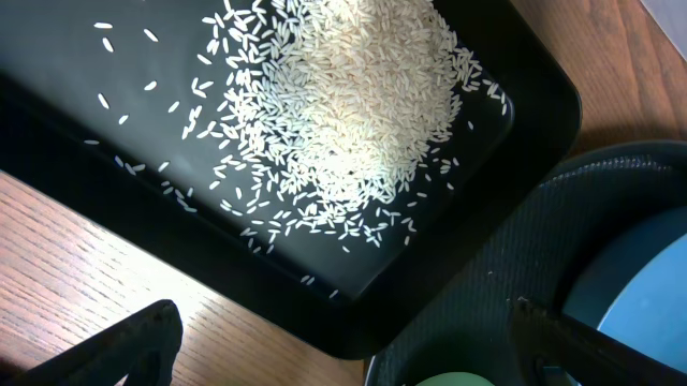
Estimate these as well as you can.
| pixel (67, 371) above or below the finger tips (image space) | Below. |
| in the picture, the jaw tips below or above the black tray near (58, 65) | Below. |
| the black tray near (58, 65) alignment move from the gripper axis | 131 mm to the left, then 55 mm up. |
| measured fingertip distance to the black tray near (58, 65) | 172 mm. |
